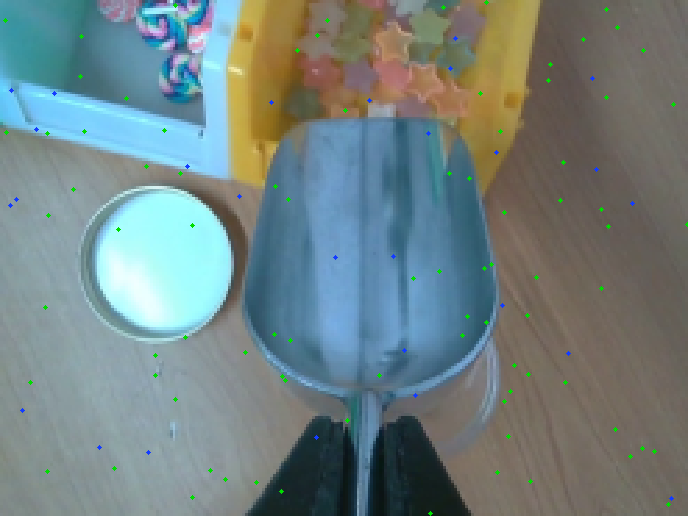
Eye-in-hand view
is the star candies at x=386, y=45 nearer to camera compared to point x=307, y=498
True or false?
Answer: False
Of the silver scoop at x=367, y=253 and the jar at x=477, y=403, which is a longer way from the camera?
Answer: jar
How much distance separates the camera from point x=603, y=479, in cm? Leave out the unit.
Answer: 28.4
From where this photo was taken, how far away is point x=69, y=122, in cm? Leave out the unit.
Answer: 25.3
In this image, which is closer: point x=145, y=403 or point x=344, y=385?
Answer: point x=344, y=385
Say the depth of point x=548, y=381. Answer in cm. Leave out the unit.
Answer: 28.5
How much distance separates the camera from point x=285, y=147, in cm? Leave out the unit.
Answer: 13.9
